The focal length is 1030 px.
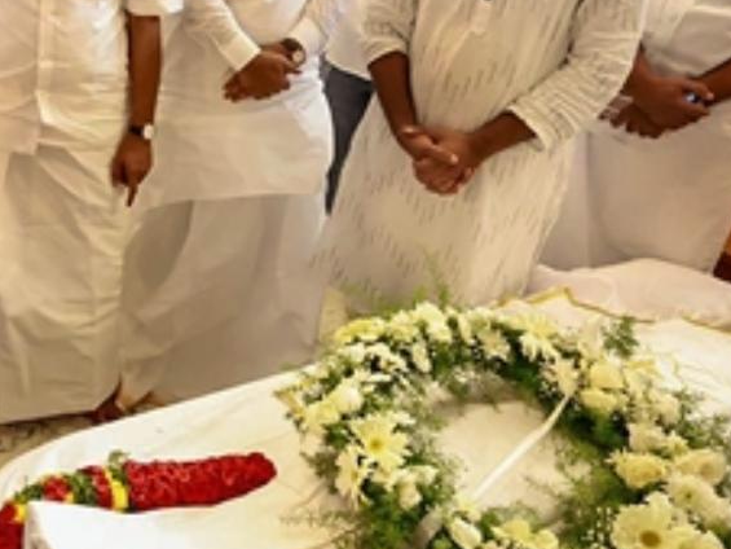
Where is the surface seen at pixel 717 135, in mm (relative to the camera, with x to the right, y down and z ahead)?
(878, -358, 2759)

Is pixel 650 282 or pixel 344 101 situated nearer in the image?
pixel 650 282

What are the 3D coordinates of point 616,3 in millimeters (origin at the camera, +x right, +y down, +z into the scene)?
(512, -563, 2200)

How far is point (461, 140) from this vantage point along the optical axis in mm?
2253

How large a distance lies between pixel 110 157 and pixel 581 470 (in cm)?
135

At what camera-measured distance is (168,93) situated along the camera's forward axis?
8.68ft

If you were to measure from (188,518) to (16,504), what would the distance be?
0.25 m

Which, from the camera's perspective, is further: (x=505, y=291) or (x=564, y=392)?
(x=505, y=291)

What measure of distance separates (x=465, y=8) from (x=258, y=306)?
1097 mm

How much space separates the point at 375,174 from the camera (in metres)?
2.46

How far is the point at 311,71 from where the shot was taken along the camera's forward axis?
2663 mm

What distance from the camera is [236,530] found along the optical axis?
148 centimetres

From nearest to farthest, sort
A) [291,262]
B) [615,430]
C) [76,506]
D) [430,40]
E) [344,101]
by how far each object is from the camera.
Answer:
[76,506], [615,430], [430,40], [291,262], [344,101]

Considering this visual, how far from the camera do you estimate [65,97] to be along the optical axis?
236 cm

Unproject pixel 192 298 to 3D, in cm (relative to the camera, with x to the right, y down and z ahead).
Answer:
(-49, 7, 290)

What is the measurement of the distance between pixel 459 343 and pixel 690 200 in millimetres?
1204

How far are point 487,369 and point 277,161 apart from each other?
40.0 inches

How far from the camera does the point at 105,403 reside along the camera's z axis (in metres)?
2.83

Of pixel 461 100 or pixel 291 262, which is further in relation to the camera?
pixel 291 262

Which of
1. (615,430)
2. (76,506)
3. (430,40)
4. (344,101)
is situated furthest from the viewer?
(344,101)

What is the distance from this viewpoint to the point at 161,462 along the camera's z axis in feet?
5.11

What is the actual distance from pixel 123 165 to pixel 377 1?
73 centimetres

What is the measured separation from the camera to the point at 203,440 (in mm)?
1730
